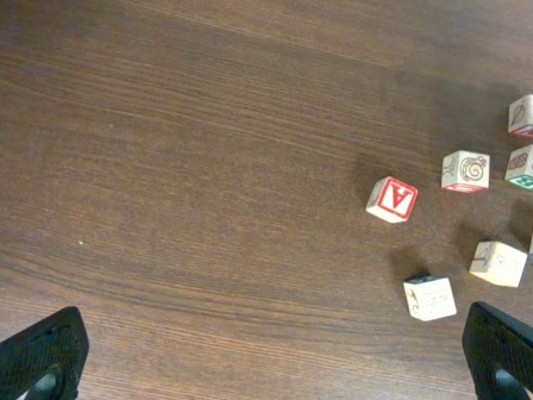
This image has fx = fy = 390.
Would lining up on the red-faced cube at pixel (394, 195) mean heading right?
Yes

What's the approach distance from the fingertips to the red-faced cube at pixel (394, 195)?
9.0 inches

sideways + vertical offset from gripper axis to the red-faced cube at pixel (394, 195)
Right: 4.0 inches and down: 3.1 inches

